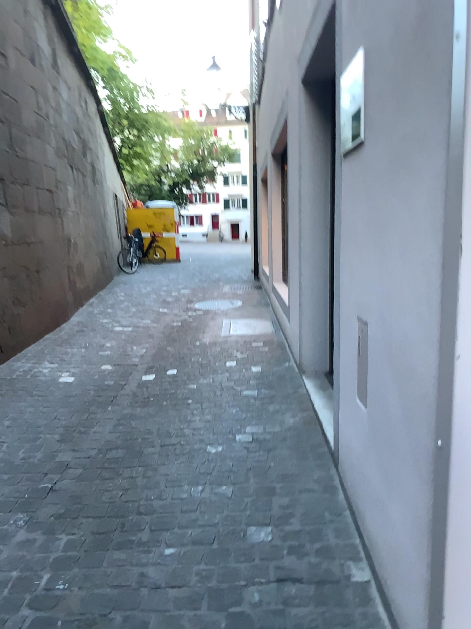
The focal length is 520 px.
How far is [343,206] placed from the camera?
2.08m

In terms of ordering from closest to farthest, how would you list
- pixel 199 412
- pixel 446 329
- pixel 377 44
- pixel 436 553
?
1. pixel 446 329
2. pixel 436 553
3. pixel 377 44
4. pixel 199 412

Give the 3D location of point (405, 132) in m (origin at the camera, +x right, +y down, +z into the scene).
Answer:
(0.44, -0.45, 1.34)

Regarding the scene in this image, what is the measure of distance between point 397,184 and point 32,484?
216 cm

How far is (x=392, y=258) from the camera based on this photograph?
1435 mm

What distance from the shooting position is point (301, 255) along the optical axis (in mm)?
3822

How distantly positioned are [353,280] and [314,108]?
2053 mm

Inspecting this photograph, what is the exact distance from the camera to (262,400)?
3.44 meters

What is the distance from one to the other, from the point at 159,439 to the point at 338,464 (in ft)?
3.53

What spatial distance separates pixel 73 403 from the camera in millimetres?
3600

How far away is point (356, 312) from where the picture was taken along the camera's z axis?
196cm

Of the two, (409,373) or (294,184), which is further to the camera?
(294,184)

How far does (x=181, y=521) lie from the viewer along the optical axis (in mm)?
2141

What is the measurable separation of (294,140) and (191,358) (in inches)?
78.3

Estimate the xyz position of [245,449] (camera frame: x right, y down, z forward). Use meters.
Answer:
(0.06, 0.75, 2.76)

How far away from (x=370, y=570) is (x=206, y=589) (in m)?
0.56

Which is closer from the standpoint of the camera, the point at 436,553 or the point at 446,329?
the point at 446,329

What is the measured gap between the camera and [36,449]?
9.48ft

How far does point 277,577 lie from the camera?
1.78 m

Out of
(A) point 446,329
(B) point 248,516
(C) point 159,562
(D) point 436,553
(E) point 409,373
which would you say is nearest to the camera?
(A) point 446,329

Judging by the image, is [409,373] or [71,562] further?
[71,562]

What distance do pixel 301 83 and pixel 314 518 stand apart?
2.71 metres

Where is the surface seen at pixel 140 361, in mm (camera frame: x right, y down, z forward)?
(-824, 466, 4547)
